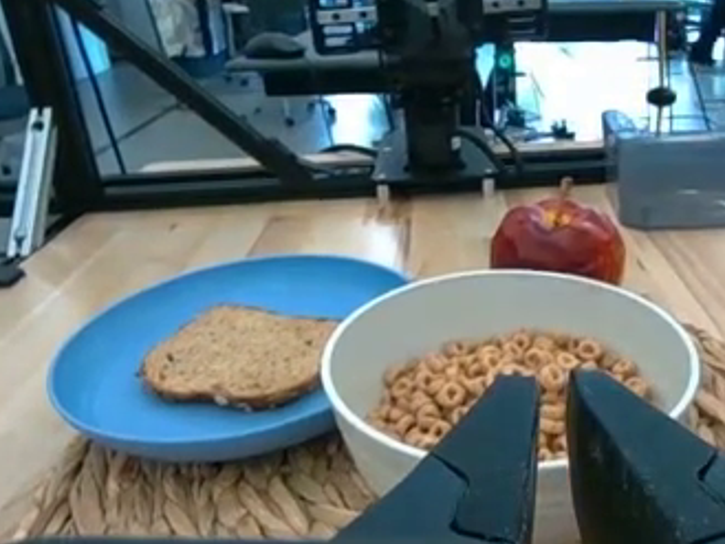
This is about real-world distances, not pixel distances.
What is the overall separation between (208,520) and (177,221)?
1.496 feet

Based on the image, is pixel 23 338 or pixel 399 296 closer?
pixel 399 296

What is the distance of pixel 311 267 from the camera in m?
0.489

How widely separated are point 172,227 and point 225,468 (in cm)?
40.3

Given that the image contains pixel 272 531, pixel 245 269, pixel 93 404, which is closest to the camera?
pixel 272 531

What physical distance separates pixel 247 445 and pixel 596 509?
0.252 m

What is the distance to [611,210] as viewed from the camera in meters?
0.646

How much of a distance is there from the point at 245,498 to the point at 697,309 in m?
0.314

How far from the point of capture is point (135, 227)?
28.73 inches

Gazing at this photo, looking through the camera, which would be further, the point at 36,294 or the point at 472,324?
the point at 36,294

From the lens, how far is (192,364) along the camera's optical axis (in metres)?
0.413

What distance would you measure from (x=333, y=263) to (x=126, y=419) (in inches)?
6.43

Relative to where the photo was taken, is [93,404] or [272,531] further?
[93,404]

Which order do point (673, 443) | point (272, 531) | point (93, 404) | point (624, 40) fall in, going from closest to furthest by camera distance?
point (673, 443)
point (272, 531)
point (93, 404)
point (624, 40)

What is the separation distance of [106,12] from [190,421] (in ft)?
1.594

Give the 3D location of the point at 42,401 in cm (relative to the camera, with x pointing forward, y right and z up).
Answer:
(45.1, -17.9, -7.5)

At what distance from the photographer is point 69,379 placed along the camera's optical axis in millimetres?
389

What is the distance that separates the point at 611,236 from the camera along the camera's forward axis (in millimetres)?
380

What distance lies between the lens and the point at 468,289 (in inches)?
13.89

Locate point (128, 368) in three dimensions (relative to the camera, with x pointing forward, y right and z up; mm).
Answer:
(421, -124, -53)

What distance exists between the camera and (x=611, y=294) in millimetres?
324

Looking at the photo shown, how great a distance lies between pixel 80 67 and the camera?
0.790 metres

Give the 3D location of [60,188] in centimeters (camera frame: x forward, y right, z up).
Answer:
(77.6, -29.3, 8.3)
